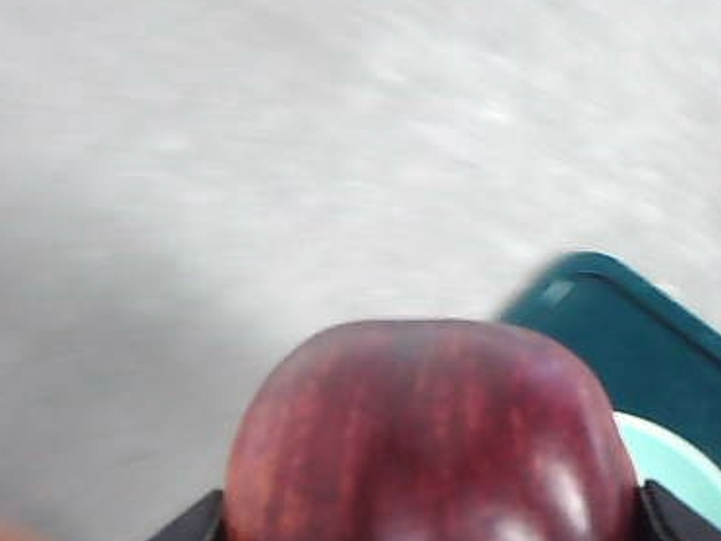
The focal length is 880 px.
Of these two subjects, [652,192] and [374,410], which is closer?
[374,410]

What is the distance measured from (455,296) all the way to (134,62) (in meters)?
0.23

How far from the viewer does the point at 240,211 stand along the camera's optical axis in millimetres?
457

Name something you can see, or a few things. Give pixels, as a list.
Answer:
- bowl (712,503)

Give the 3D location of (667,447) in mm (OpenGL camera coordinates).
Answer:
(119, -69, -329)

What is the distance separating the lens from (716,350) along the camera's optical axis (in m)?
0.41

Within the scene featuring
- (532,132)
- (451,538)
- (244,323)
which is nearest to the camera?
(451,538)

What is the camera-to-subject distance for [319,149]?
47.8cm

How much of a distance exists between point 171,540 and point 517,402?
44 mm

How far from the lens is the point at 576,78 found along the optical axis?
19.92 inches

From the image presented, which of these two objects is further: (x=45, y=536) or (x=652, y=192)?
(x=652, y=192)

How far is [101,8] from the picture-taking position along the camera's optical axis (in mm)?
529

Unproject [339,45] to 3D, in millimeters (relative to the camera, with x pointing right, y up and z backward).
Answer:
(-12, 131, -518)

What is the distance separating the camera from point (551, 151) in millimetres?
478

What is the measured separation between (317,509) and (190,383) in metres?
0.32

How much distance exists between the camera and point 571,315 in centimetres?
42.3

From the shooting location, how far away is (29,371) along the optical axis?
41.1cm

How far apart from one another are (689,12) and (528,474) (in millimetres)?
508
